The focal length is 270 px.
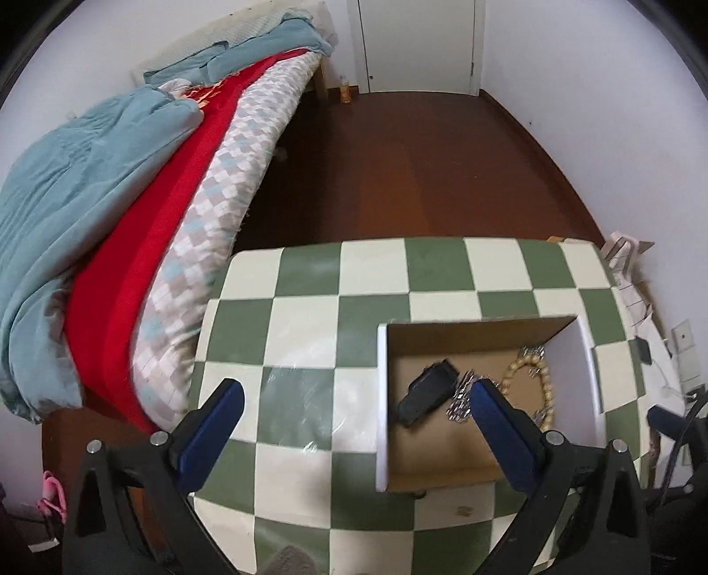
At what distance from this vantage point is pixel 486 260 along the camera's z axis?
0.299 metres

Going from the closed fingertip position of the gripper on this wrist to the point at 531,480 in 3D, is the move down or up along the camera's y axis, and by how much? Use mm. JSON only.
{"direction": "down", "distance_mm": 18}

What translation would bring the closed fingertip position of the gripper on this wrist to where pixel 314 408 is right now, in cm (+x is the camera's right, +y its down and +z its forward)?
(-4.0, 6.8, 11.1)

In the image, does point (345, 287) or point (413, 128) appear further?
point (413, 128)

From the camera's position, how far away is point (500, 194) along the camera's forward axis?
97.1 centimetres

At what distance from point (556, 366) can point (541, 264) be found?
0.469 ft

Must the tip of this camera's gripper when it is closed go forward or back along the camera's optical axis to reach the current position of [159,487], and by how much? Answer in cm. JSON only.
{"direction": "back", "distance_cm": 8.8}

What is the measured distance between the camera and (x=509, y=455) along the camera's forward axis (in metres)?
0.069

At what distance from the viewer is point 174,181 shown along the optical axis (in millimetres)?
402

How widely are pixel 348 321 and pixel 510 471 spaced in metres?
0.226

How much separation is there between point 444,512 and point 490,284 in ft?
0.807

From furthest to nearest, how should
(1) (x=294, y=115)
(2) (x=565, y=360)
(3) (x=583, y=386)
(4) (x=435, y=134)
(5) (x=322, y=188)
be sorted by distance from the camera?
(1) (x=294, y=115) → (4) (x=435, y=134) → (5) (x=322, y=188) → (2) (x=565, y=360) → (3) (x=583, y=386)

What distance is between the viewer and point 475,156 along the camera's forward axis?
43.78 inches

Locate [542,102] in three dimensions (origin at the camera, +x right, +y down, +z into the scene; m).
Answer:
(0.975, -1.037, 0.881)

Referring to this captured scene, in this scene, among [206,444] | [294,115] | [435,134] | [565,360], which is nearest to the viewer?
[206,444]

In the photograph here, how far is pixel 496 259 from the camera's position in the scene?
29.8cm

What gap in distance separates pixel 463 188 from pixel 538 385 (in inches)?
38.89

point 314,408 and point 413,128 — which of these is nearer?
point 314,408

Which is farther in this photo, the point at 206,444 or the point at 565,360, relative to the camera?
the point at 565,360

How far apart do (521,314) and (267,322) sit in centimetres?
28.3

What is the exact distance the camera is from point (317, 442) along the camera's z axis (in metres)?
0.225

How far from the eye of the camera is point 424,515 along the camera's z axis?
0.594 ft

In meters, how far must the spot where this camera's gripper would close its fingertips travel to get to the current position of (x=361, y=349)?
0.135

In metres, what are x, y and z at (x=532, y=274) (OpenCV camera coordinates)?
(0.216, -0.032, 0.283)

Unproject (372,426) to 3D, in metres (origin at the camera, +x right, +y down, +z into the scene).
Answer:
(0.014, 0.115, 0.229)

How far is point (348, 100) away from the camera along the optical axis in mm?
1546

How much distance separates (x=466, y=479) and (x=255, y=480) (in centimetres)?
19.2
